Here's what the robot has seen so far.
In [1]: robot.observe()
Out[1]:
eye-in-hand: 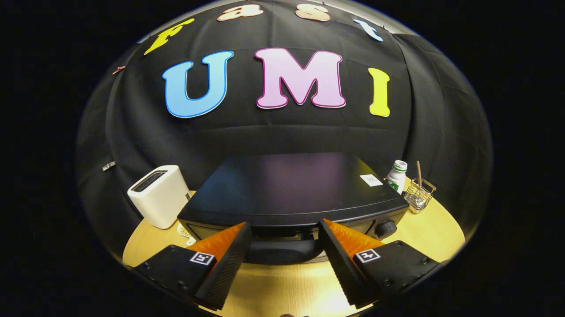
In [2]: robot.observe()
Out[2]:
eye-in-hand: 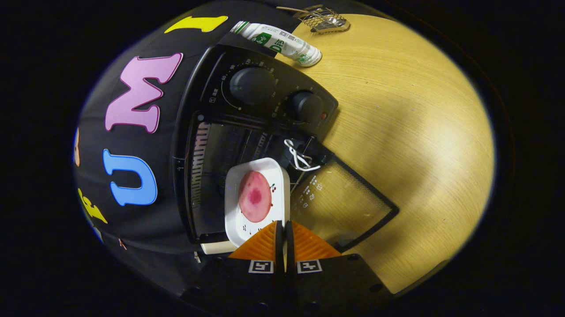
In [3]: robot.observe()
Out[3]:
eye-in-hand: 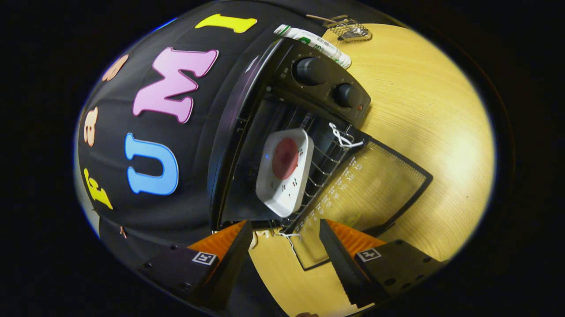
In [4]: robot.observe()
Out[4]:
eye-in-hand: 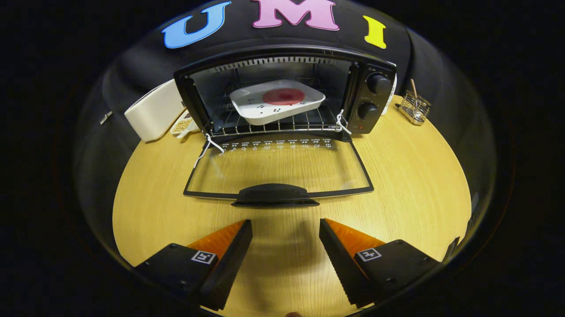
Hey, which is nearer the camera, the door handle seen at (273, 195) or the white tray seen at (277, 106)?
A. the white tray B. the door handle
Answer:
B
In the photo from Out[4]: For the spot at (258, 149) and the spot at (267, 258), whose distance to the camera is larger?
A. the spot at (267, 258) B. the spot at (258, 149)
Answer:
B
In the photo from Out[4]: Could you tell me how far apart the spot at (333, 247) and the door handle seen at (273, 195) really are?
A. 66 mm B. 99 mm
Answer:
B
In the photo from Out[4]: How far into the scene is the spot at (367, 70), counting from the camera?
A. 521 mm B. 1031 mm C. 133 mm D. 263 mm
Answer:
C
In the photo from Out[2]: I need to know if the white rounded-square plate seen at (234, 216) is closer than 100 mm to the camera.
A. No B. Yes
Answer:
A
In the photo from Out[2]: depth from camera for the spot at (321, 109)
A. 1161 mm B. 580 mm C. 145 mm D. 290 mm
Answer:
C
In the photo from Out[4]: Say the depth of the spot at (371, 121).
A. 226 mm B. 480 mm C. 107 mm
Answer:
A
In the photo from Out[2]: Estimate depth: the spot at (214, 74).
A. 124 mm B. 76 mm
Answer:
B
